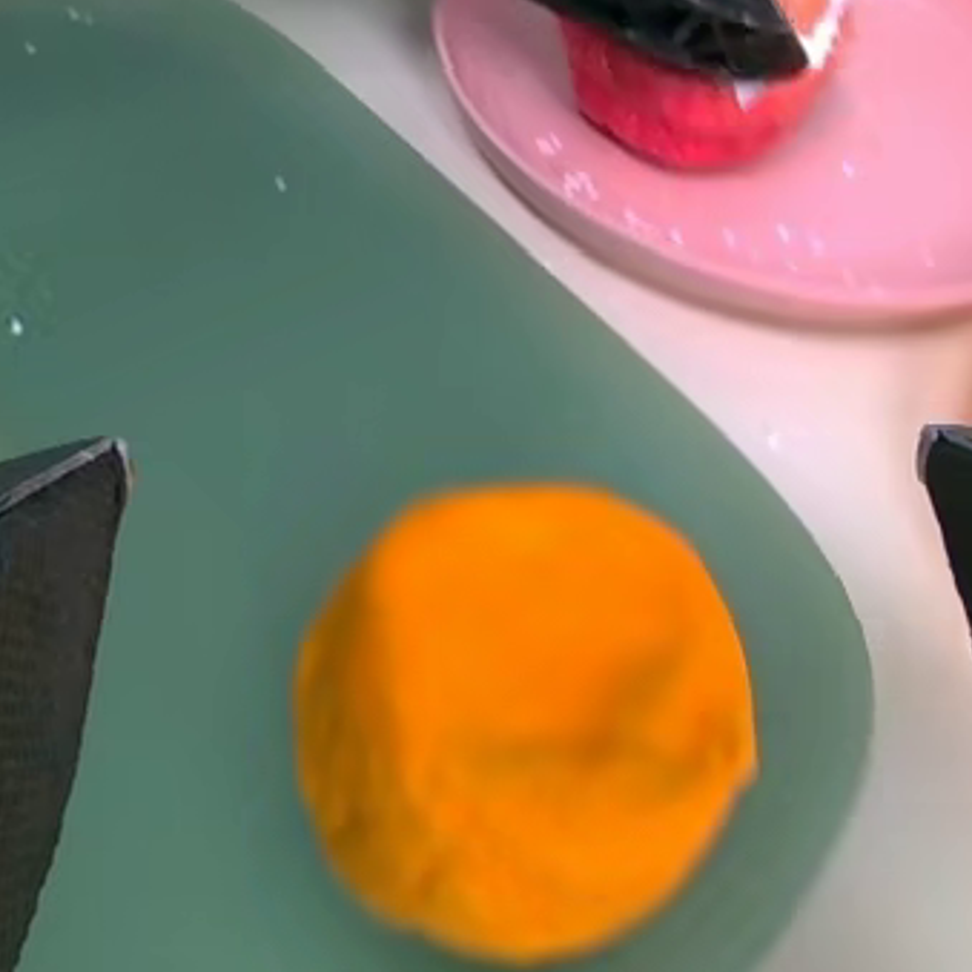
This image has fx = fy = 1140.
Query: Can you estimate how wide the orange-yellow round fruit located at (529, 723) actually is? (Unit: cm) Number only.
Result: 6.6
Query: the depth at the orange-yellow round fruit located at (529, 723)? (Unit: cm) Number only.
Result: 14.9
